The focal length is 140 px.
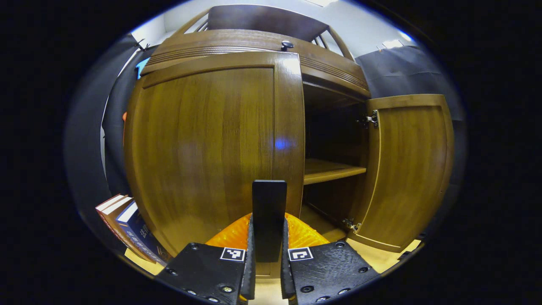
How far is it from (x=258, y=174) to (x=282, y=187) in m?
0.043

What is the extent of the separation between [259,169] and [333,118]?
399 mm

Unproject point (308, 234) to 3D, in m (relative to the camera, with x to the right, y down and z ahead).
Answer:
(0.032, 0.075, 0.090)

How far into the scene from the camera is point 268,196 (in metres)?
0.118

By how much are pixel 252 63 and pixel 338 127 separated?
14.82 inches

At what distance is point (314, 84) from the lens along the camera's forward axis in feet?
0.751

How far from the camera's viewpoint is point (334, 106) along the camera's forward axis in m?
0.368

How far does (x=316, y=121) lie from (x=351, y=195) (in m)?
0.359

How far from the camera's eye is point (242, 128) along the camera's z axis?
0.146 meters

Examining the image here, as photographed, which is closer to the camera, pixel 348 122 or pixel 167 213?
pixel 167 213

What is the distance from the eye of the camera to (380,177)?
0.253 metres

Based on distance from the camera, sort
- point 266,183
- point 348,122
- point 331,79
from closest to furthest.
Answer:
point 266,183, point 331,79, point 348,122

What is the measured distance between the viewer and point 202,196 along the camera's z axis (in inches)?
5.98

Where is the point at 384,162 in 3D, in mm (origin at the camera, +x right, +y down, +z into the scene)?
(282, 22, 244)

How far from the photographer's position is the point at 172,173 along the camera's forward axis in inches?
5.78

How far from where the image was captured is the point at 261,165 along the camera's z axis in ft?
0.499

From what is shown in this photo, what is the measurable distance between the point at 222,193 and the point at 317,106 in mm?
402

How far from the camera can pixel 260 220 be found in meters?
0.118

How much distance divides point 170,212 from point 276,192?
0.179 meters

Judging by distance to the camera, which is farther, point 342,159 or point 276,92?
point 342,159

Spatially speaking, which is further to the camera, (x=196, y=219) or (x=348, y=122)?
(x=348, y=122)

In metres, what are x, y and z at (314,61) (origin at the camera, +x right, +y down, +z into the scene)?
(0.097, -0.227, 0.215)

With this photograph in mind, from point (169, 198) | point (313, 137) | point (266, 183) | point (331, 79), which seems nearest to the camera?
point (266, 183)
